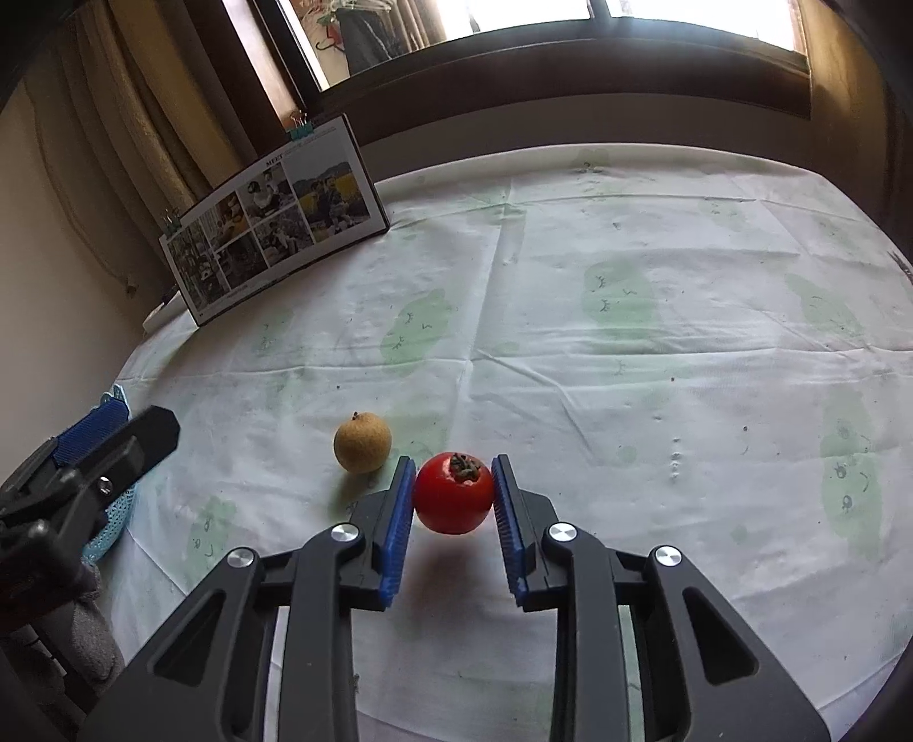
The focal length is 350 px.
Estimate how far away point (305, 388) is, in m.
0.215
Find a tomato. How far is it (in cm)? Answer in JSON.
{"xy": [455, 488], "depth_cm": 10.6}
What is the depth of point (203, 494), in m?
0.183
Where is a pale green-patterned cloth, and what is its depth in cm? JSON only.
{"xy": [679, 336], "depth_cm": 15.1}
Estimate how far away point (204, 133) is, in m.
0.508
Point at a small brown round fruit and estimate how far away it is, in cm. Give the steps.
Position in the image: (363, 442)
Endpoints: (344, 422), (381, 465)
Apparent span = sqrt((381 - 344)^2 + (465 - 422)^2) = 57 px
Real span ≈ 2.5 cm
Distance = focal length * real span / apparent span = 350 * 2.5 / 57 = 15.4 cm
